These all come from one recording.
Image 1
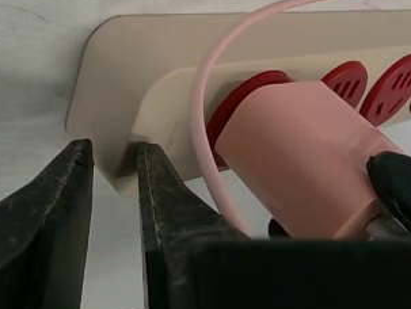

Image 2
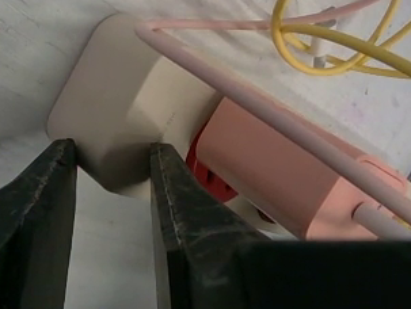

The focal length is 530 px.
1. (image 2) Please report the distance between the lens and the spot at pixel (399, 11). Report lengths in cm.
26.6
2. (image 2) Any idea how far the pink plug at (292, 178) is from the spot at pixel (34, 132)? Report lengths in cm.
7.4
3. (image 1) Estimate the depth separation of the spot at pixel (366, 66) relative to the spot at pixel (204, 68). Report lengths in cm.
6.1
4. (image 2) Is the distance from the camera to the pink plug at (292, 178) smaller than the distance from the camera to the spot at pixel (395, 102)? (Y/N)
Y
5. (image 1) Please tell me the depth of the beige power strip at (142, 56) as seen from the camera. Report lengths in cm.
13.9
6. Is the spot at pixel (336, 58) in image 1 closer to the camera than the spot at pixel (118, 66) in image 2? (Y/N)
N
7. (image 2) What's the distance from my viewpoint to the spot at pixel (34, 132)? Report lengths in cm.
15.3
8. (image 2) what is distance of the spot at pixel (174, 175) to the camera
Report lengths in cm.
11.5
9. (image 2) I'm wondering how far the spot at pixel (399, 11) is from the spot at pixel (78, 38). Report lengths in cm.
17.9
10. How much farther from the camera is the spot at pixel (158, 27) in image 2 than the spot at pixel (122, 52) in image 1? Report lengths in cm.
2.3
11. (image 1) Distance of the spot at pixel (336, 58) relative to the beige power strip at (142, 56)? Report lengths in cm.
7.8
